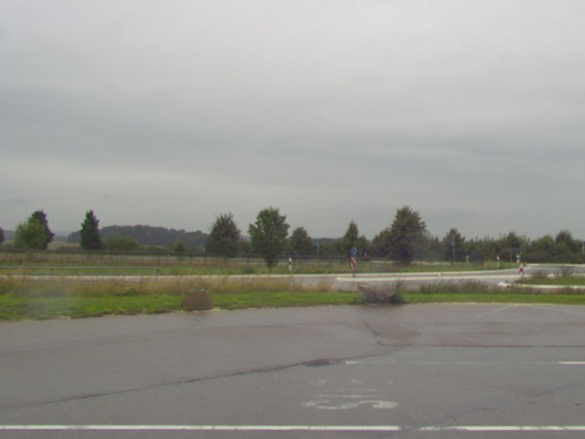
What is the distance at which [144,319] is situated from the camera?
47.2ft

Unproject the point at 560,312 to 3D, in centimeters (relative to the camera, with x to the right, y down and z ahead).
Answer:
(656, 219, 1603)

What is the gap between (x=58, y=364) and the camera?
30.4 feet

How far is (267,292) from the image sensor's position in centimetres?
1959

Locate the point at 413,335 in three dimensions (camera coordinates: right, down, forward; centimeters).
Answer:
(225, 207, 1233)

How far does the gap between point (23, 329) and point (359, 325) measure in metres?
6.14

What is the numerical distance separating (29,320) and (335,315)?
615 centimetres

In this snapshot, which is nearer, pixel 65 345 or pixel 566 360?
pixel 566 360

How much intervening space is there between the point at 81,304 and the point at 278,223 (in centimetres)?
3687

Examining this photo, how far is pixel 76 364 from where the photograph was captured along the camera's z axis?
9318 mm

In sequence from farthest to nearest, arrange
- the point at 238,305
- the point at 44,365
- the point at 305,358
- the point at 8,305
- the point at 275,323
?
the point at 238,305, the point at 8,305, the point at 275,323, the point at 305,358, the point at 44,365

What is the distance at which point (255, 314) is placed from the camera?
51.3 feet

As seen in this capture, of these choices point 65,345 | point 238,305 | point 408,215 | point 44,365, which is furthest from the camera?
point 408,215

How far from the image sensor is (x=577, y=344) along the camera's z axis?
11205 millimetres

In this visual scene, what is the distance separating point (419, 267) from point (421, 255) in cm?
599

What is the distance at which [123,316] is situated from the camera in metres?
14.7

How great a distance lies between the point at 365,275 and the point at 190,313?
120 feet

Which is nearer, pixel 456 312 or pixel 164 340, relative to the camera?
pixel 164 340

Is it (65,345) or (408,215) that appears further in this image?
(408,215)

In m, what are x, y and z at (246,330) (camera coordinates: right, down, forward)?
(-0.82, 1.99, 12.59)

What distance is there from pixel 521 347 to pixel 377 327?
3.17 m

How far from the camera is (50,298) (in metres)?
16.3

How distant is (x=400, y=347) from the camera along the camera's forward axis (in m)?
11.0
